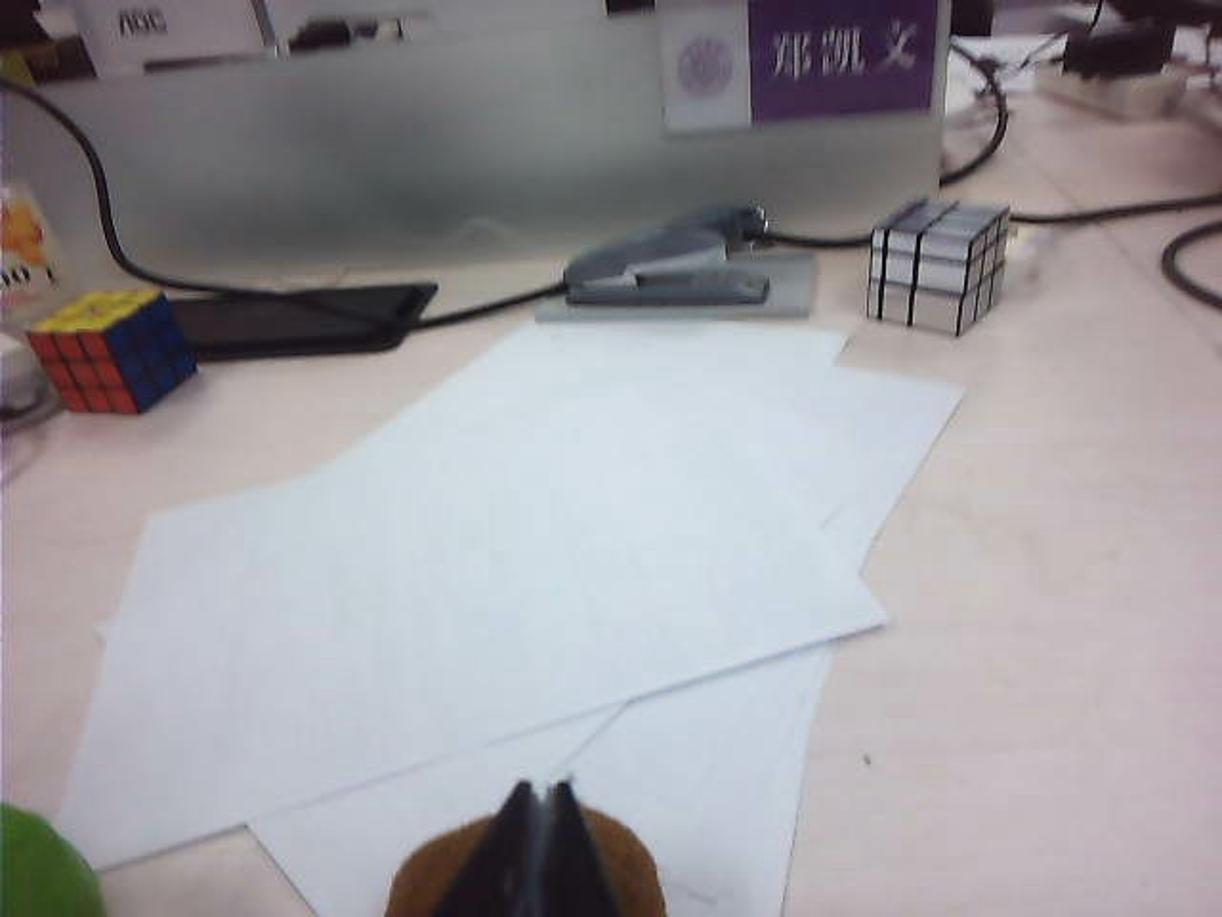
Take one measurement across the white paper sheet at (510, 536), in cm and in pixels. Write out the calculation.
Physical size ~ 33.5 cm
Edges: (105, 663), (834, 435)
Size in pixels = sqrt((834 - 105)**2 + (663 - 435)**2) = 764 px
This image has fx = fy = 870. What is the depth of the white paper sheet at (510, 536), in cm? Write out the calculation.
Distance = focal length * physical size / size in pixels = 870 * 33.5 / 764 = 38.1 cm
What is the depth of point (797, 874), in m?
0.246
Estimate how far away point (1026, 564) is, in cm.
33.7
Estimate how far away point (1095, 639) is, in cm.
30.2
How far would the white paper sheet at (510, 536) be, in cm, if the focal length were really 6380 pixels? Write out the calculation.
Distance = focal length * physical size / size in pixels = 6380 * 33.5 / 764 = 279.8 cm
